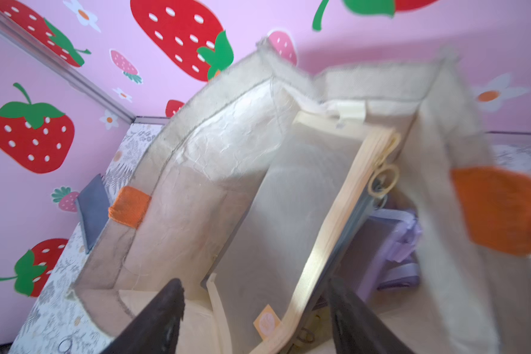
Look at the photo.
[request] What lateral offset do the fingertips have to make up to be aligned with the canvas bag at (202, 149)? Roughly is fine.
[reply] left by 7 cm
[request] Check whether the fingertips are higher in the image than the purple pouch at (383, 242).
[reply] no
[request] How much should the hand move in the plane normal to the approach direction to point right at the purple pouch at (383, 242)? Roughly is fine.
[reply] right by 13 cm; down by 5 cm
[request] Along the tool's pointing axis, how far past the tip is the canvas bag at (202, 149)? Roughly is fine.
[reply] 18 cm
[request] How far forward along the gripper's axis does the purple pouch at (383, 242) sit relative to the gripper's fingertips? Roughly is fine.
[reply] 9 cm
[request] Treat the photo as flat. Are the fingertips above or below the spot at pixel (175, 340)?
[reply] above
